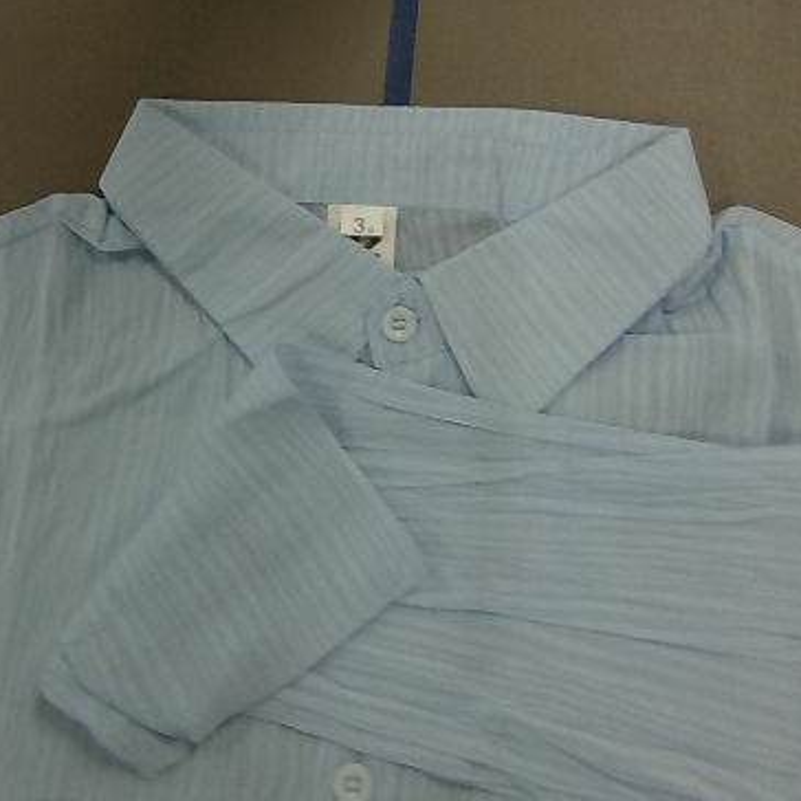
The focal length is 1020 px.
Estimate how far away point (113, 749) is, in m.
0.321
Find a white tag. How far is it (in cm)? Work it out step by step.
Pixel: (366, 223)
Edge pixels: (340, 233), (395, 236)
Apparent size = √((395 − 340)² + (236 − 233)²) = 55 px
Real size ≈ 2.0 cm
Distance = focal length × real size / apparent size = 1020 × 2.0 / 55 = 37.1 cm
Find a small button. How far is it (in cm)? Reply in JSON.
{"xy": [399, 322], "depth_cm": 35.3}
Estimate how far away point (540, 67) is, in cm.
37.8
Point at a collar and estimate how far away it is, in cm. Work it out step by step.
Pixel: (599, 207)
Edge pixels: (110, 204), (684, 277)
Apparent size = √((684 − 110)² + (277 − 204)²) = 579 px
Real size ≈ 20.3 cm
Distance = focal length × real size / apparent size = 1020 × 20.3 / 579 = 35.8 cm
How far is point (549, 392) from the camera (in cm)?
34.1
